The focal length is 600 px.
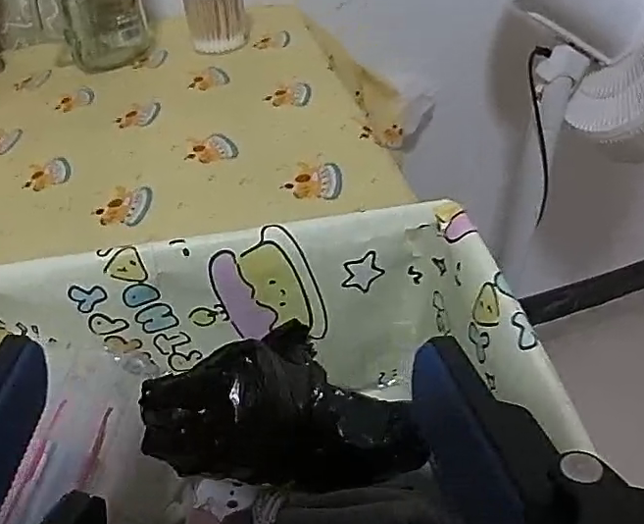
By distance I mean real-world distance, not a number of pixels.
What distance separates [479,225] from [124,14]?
0.65 metres

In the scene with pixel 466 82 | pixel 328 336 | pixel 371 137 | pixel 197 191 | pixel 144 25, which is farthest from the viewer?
pixel 466 82

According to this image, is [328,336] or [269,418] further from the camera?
[328,336]

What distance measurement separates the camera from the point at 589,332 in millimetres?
1179

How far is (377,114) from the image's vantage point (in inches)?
28.82

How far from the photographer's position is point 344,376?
0.719 feet

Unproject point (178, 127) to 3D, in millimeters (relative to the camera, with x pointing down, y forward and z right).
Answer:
(-97, 423, -103)

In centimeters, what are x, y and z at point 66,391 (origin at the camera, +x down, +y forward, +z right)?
(3.9, 16.3, -7.3)

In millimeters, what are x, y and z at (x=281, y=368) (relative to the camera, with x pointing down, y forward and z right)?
(28, 160, -10)

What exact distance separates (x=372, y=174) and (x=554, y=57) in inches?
14.06

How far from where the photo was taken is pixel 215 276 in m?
0.18

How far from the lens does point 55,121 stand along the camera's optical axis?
44.5 cm

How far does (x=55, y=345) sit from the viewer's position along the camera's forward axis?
0.18m

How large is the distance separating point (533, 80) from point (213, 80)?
1.167ft

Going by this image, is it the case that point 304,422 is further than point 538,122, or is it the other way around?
point 538,122

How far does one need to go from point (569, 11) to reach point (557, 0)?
19 mm

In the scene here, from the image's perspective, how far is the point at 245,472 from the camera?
157 mm

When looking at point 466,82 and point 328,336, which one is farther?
point 466,82

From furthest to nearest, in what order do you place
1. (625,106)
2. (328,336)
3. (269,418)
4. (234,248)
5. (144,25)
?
1. (625,106)
2. (144,25)
3. (328,336)
4. (234,248)
5. (269,418)

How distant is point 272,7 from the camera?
606mm

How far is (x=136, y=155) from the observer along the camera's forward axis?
39.7 cm

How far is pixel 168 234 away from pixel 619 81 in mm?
498

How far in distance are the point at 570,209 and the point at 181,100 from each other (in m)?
0.77
